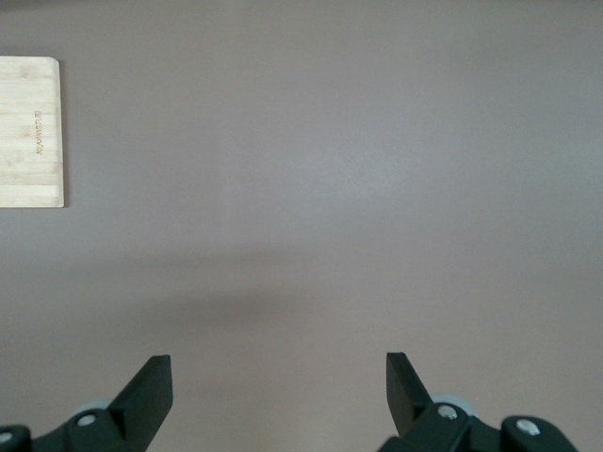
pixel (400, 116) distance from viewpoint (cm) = 60.6
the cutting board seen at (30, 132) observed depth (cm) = 58.3
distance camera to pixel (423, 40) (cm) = 59.9
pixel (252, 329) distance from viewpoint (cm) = 62.1
